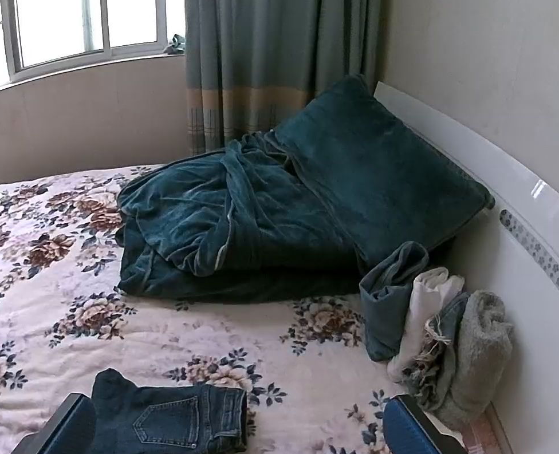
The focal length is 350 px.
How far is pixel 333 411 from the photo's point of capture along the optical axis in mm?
661

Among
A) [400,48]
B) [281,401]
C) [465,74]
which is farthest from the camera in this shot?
[400,48]

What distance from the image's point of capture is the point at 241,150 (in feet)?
4.02

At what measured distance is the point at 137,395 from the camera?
611 mm

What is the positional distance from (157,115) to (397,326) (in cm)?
150.1

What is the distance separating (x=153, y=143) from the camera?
173.6cm

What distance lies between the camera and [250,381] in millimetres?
704

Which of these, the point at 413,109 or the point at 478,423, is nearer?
the point at 478,423

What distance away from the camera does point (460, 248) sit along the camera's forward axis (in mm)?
971

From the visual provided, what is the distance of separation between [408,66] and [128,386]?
1551 mm

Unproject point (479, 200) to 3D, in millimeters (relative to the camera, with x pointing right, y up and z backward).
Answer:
(535, 95, -839)

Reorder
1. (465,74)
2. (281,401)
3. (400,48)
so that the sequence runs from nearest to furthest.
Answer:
(281,401)
(465,74)
(400,48)

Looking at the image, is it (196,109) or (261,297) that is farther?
(196,109)

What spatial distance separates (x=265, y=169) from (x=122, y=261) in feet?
1.71

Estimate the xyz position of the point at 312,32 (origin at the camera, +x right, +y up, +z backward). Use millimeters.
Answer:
(172, 907, -1456)

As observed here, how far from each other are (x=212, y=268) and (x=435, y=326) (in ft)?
1.74

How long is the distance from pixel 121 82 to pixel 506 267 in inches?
69.13

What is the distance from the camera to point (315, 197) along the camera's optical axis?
105.2cm

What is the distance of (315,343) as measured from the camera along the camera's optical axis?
2.665ft

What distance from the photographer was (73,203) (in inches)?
49.00

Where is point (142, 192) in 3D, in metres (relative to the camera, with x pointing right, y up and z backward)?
(-0.448, 0.126, -1.109)

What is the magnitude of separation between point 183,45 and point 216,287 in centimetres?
128.3

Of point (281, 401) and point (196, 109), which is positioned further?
point (196, 109)
